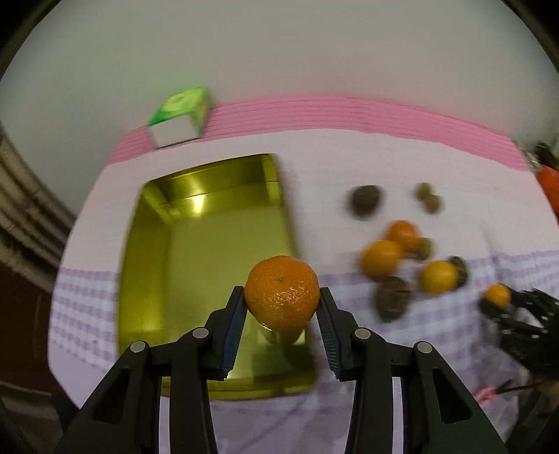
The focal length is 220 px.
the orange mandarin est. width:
4.0 cm
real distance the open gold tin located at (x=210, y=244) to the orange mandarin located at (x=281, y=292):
15.5 cm
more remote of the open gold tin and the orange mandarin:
the open gold tin
